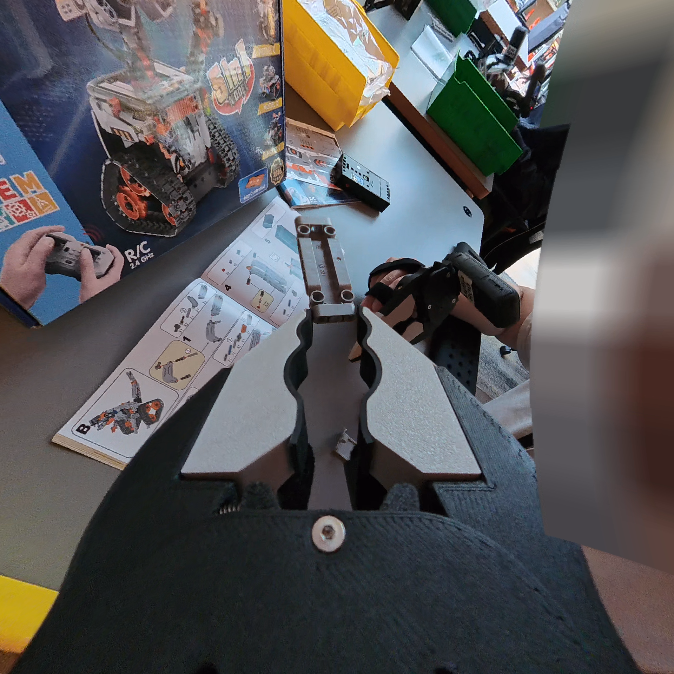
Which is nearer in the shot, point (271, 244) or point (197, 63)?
point (197, 63)

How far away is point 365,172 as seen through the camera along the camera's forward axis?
0.51 meters

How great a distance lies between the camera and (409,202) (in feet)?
1.99

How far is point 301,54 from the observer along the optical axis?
47.1cm

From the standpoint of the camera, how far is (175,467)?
0.214ft

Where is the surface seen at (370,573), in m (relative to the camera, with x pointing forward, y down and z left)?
(0.045, 0.038, -0.005)

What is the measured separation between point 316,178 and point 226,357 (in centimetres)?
34.4

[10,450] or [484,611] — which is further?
[10,450]

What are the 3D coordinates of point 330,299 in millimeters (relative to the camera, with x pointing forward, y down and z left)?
(150, -20, 3)

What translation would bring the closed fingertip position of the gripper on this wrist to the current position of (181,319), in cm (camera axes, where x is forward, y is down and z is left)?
(11.6, -0.2, 14.7)

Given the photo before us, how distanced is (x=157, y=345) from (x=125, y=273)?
6.6 centimetres

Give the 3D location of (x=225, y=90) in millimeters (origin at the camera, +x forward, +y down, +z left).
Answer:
(252, -220, 99)

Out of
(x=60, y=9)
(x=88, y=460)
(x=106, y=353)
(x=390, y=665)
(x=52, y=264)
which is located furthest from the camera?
(x=106, y=353)

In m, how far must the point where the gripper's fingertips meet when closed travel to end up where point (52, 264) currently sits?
0.20

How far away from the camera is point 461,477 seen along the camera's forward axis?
6.3 cm

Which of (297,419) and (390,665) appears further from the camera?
(297,419)

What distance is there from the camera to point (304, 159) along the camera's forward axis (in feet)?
1.53

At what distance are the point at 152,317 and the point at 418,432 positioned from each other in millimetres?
282

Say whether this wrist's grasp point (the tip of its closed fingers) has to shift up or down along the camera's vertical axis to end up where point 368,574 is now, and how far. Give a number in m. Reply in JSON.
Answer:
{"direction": "down", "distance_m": 0.052}

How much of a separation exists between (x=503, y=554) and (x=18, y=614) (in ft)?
0.72

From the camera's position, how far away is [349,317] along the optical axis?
14.6 centimetres

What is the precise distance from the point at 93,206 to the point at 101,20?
10.5 cm

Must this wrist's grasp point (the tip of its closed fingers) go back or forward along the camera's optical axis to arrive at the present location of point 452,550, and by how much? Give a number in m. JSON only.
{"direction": "back", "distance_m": 0.105}

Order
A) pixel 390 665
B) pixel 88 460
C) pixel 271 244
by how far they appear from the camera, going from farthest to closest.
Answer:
pixel 271 244
pixel 88 460
pixel 390 665

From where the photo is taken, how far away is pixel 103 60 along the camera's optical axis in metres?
0.17

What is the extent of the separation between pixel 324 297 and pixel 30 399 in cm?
23.9

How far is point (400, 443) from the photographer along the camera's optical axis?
7.0 centimetres
